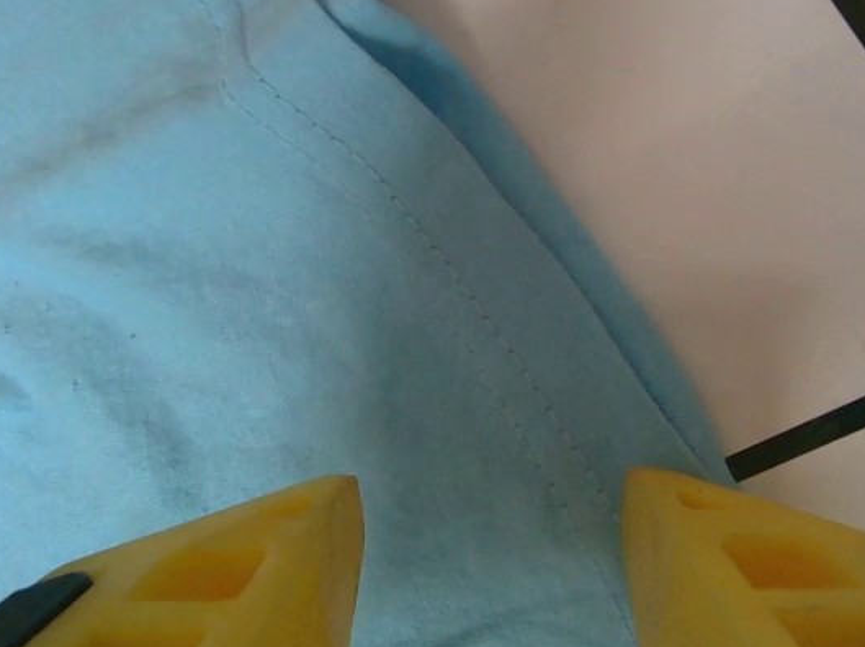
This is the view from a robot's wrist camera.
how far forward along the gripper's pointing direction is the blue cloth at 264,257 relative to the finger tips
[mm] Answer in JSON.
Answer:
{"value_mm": 42}
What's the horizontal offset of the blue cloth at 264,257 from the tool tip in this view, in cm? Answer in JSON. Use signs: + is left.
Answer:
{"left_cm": 4.2}
